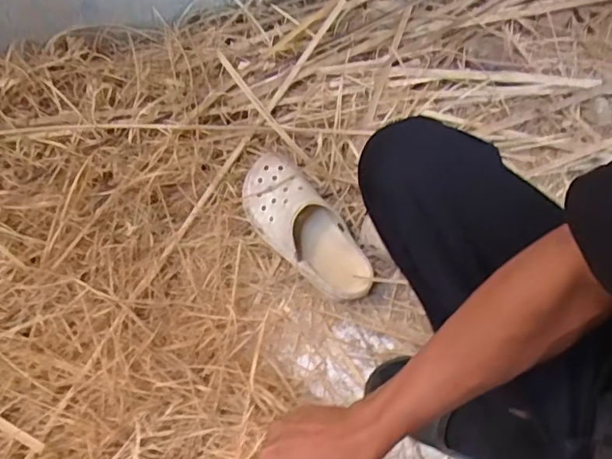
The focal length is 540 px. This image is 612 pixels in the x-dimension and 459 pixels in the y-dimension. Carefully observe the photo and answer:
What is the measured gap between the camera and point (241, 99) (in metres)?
0.908

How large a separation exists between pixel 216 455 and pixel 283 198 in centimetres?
36.6

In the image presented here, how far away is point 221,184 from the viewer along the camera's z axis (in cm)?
87.0

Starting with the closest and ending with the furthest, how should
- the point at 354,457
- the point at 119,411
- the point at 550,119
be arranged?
the point at 354,457 → the point at 119,411 → the point at 550,119

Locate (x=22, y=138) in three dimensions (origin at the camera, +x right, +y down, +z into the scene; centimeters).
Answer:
(-46.1, -14.7, 88.3)

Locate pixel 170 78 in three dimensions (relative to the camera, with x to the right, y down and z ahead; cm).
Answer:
(-23.8, -26.6, 96.1)

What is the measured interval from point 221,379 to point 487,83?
678mm

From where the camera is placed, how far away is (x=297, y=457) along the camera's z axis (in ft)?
1.540

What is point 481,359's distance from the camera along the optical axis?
403mm

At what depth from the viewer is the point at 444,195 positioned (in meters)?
0.486

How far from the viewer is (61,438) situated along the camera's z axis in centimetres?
73.0

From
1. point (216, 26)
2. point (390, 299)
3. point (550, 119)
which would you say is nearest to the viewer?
point (390, 299)

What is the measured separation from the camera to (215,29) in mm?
1028

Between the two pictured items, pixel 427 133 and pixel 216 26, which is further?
pixel 216 26

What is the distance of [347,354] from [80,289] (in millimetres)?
410

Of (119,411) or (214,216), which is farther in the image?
(214,216)

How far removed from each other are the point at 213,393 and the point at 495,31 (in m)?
0.826

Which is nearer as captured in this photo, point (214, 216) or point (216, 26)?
point (214, 216)

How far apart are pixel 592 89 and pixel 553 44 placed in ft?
0.403

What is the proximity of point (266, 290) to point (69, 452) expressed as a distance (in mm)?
342

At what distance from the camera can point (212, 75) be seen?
3.202 ft

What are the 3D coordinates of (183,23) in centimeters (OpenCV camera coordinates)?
(-23.3, -39.1, 103.4)

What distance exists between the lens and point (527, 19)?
104.0cm
